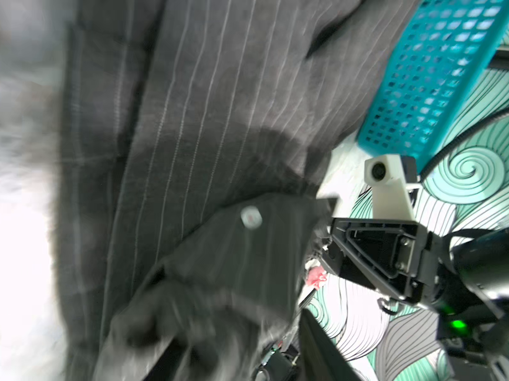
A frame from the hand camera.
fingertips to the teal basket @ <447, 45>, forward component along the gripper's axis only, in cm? 23.4 cm along the approach axis.
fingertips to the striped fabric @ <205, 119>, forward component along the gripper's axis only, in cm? 4.0 cm along the approach axis.
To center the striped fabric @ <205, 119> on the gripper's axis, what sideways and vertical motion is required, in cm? It's 1.9 cm left and 7.3 cm up.
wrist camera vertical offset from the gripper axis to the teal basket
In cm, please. Approximately 12.2 cm up.
